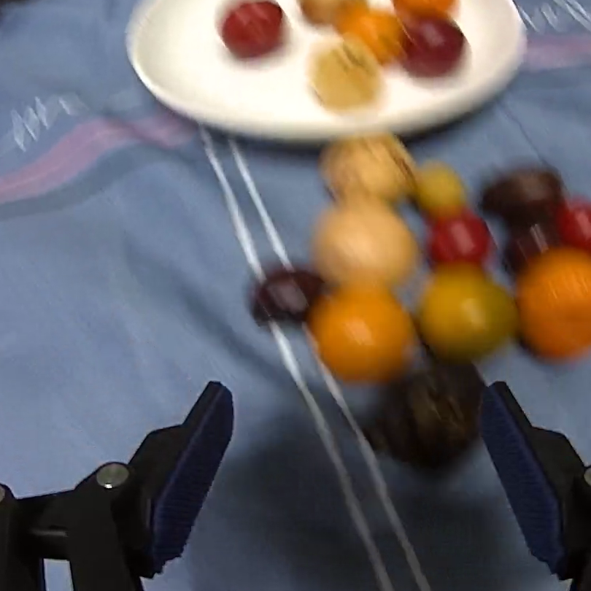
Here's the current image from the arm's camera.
**Would a robot be mistaken if it reported that the smaller orange at column 364, row 333 appears left of the dark fruit at column 251, row 27 in the camera image?**
yes

**Which way, left or right, should you tell someone standing behind the camera and facing the same way to turn so the white plate at column 178, row 53 is straight ahead?**
left

**If a tape measure were stretched from the smaller orange at column 364, row 333 to the dark fruit at column 251, row 27, which way would it unroll in the image, right or left?**
left

